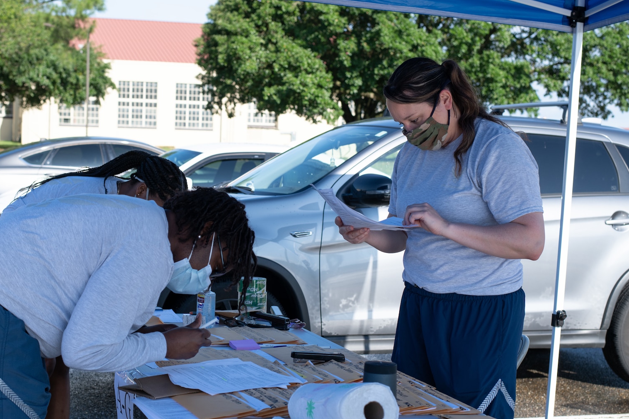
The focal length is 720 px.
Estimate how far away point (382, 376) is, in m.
2.195
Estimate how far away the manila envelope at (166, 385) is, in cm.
237.3
